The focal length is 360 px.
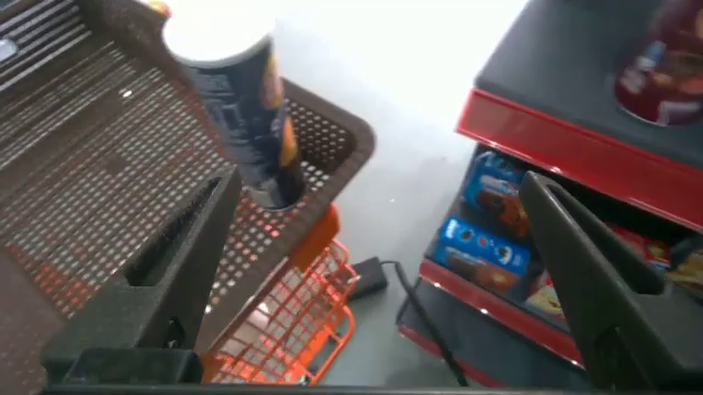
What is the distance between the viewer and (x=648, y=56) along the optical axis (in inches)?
9.53

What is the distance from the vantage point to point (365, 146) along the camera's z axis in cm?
31.8

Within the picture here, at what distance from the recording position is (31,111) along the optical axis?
1.497 feet

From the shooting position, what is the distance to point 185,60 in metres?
0.218

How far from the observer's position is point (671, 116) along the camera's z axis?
0.251m

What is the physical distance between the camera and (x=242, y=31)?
0.740ft

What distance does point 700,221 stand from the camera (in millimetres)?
254
